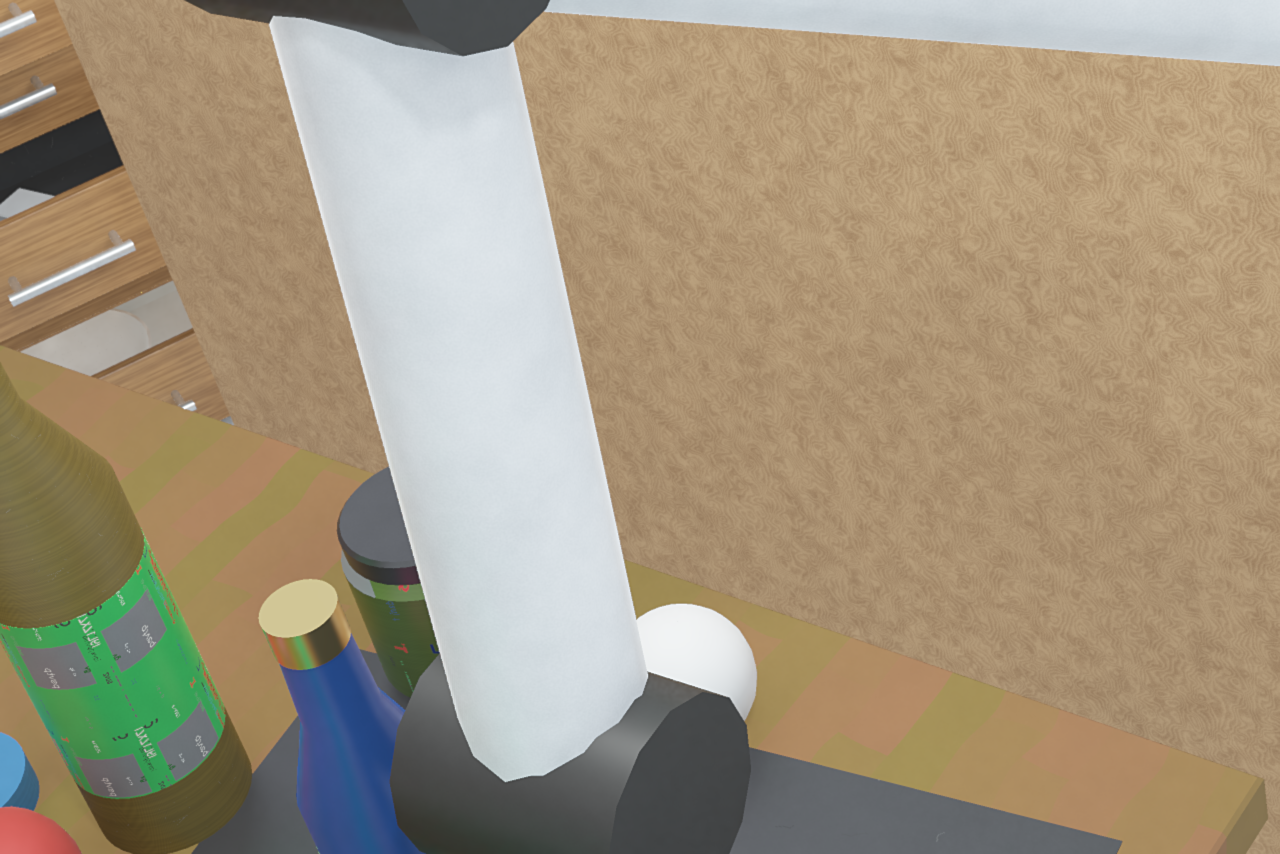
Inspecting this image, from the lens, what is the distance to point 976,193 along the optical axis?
4.781ft

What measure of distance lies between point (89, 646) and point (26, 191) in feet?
4.26

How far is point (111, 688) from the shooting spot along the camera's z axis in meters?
1.11

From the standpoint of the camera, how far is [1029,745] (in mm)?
1116

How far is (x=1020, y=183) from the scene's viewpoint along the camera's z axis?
143.1 centimetres

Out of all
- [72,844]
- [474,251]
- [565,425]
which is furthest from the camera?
[72,844]

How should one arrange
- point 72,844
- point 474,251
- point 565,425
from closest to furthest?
point 474,251 < point 565,425 < point 72,844

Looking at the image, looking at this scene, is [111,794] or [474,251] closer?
[474,251]

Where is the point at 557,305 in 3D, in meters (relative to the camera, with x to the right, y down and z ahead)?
(-0.025, -0.038, 0.790)

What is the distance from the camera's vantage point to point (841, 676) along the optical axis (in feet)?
3.85

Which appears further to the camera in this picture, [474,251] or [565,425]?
[565,425]

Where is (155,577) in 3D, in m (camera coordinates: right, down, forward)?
(-0.212, 0.066, 1.122)

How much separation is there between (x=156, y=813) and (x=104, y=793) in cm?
2.5

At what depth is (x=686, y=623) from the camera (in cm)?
112.6

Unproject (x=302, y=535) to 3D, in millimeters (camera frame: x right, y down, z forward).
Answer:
(-176, 57, 1337)

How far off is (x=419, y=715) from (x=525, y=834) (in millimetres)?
61

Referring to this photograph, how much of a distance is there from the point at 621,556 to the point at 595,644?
33 millimetres

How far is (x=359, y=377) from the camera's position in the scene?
2.00m

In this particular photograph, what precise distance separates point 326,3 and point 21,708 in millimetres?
677

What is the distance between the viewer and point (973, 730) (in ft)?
3.71

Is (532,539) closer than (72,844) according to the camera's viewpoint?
Yes

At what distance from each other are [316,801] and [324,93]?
34.4 cm

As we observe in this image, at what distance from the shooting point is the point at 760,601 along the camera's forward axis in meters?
1.86
